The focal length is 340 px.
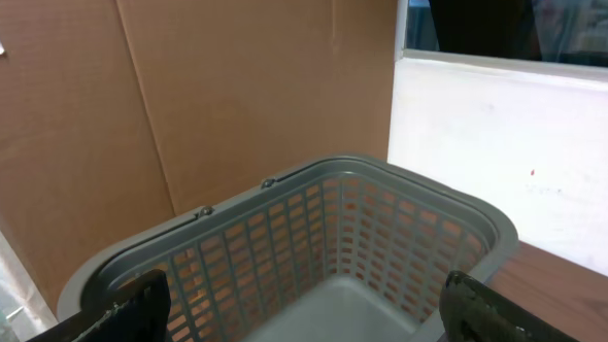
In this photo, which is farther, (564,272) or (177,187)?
(564,272)

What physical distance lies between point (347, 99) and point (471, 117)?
0.279 meters

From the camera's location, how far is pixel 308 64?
2.075 feet

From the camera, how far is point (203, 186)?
1.841ft

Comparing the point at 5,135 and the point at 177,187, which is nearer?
the point at 5,135

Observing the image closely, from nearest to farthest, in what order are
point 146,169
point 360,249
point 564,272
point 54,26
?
point 54,26
point 146,169
point 360,249
point 564,272

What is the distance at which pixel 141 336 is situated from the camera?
86 mm

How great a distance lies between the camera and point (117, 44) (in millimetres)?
408

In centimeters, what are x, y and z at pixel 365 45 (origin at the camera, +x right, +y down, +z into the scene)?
(13.3, -27.2, 72.6)

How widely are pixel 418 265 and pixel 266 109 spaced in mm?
362

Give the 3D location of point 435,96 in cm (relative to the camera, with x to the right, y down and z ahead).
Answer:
(31.0, -17.7, 79.0)

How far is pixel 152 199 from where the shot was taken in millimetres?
505

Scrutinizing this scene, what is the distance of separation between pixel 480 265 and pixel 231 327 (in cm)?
35.8

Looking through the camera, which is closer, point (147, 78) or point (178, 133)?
point (147, 78)

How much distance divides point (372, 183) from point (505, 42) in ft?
1.490

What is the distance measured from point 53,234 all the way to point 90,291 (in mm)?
154

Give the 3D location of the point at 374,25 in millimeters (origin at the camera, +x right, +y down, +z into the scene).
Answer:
(153, -317, 726)

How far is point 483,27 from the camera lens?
0.709 metres

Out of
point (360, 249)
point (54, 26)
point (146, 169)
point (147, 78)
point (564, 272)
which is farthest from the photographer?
point (564, 272)

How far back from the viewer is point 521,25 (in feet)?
2.166

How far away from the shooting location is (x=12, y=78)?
1.156ft

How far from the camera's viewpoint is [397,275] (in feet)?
1.784

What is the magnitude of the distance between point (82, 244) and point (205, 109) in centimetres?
25.7
